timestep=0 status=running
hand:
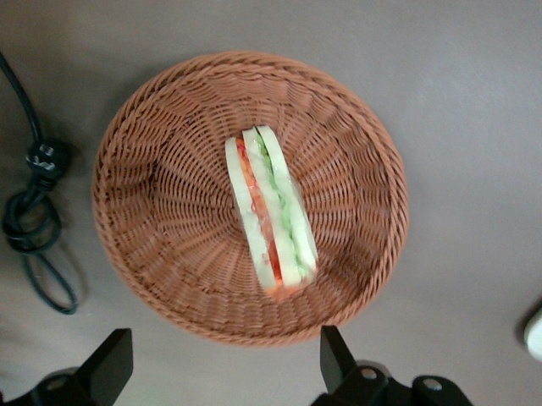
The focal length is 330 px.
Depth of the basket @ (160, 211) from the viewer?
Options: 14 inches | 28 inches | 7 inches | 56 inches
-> 14 inches
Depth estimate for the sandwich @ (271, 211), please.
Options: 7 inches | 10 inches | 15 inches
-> 10 inches
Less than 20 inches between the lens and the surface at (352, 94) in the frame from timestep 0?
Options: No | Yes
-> Yes
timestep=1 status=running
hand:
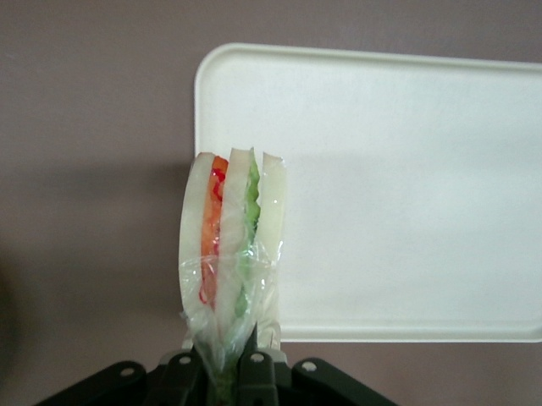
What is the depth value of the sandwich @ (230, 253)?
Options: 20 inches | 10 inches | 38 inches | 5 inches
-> 5 inches
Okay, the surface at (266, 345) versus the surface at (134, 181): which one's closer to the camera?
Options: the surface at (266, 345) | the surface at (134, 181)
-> the surface at (266, 345)
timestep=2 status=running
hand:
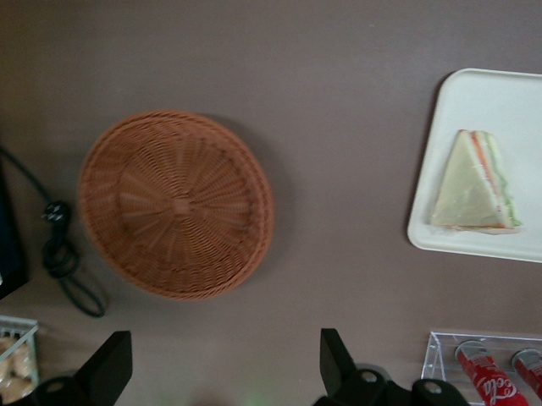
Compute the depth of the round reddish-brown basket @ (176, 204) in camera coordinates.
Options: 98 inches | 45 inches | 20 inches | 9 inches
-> 20 inches
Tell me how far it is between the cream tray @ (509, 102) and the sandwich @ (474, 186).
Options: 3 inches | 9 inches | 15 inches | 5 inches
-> 5 inches
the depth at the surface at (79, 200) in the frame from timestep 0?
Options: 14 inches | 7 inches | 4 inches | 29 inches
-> 14 inches
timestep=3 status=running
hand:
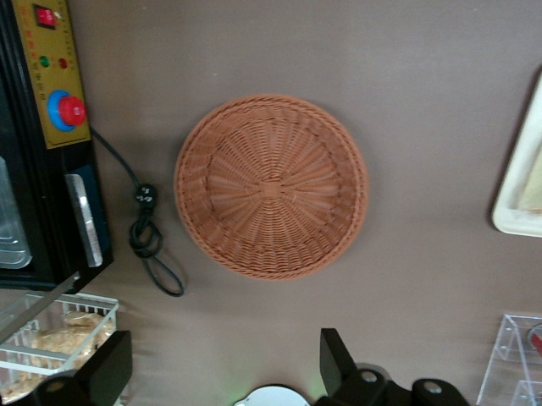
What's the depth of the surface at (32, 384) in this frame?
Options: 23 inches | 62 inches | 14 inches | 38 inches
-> 23 inches
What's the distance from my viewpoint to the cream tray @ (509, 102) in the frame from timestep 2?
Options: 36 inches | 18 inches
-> 18 inches
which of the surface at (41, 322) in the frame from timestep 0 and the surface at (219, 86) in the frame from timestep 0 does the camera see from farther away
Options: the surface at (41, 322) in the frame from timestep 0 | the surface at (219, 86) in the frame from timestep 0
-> the surface at (41, 322) in the frame from timestep 0
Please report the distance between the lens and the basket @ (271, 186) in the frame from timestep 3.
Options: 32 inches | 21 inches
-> 21 inches
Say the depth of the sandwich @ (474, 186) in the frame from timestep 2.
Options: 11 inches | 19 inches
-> 19 inches
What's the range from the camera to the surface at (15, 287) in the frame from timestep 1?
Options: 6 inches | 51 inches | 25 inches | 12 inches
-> 12 inches
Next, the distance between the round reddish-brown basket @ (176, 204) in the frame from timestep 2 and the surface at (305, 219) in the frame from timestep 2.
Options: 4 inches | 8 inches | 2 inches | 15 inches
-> 8 inches
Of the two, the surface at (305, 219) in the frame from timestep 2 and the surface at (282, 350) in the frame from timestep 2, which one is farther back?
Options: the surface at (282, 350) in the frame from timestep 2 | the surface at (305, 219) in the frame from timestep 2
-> the surface at (282, 350) in the frame from timestep 2
